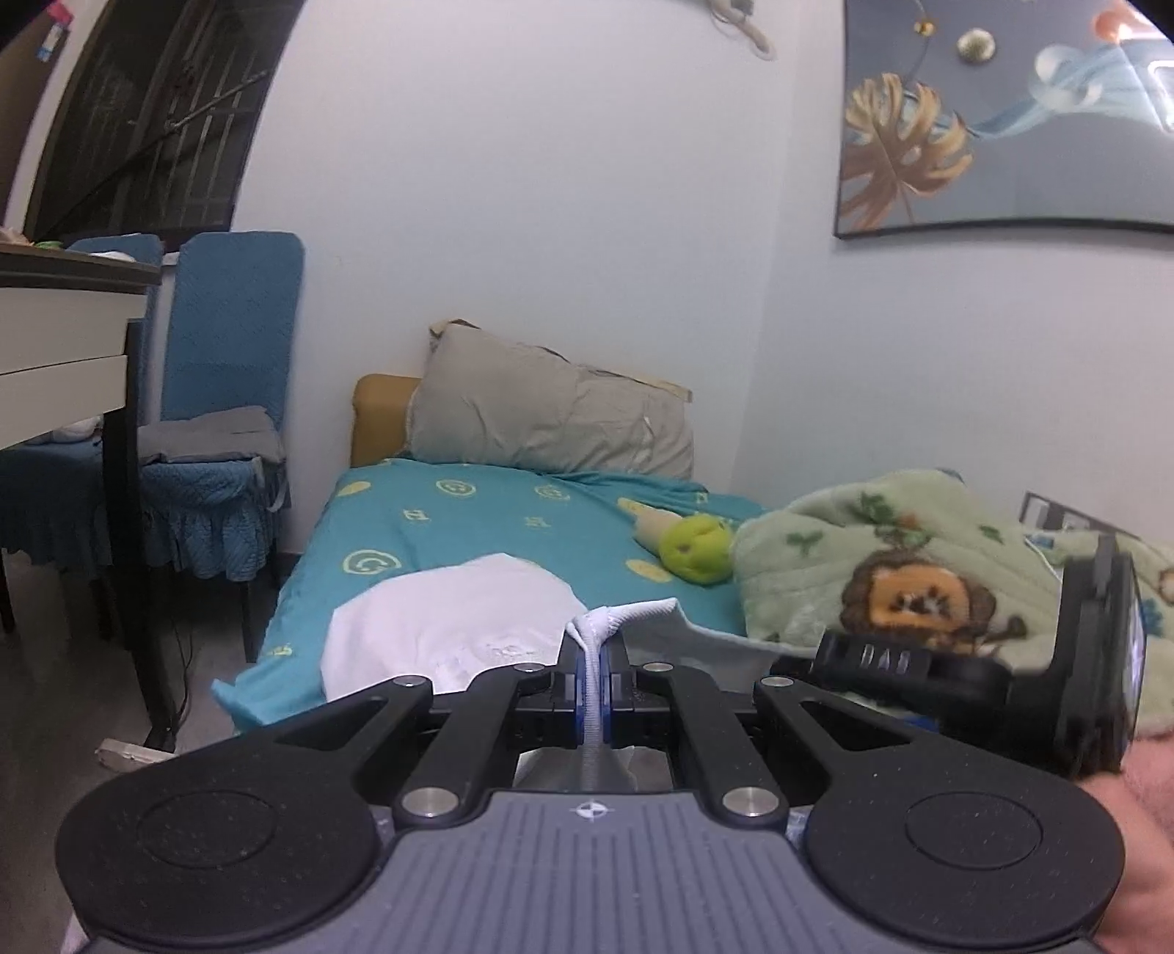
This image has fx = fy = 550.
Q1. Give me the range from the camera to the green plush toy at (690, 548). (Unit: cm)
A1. 80.3 cm

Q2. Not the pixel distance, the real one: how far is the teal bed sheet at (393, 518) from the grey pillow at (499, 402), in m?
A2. 0.461 m

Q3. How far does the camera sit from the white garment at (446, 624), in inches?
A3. 16.0 in

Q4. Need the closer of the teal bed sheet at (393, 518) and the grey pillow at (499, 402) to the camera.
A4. the teal bed sheet

